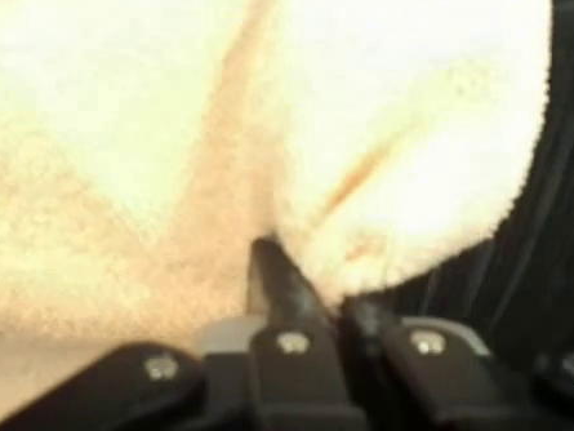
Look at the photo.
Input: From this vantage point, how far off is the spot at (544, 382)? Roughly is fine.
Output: Around 13cm.
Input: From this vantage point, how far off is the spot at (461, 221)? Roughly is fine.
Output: Around 18cm.
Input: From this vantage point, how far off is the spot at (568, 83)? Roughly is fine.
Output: Around 19cm.
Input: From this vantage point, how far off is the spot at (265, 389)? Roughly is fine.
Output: Around 12cm.
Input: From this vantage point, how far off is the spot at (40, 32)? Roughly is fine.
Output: Around 16cm.
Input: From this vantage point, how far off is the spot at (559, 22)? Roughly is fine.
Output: Around 18cm.
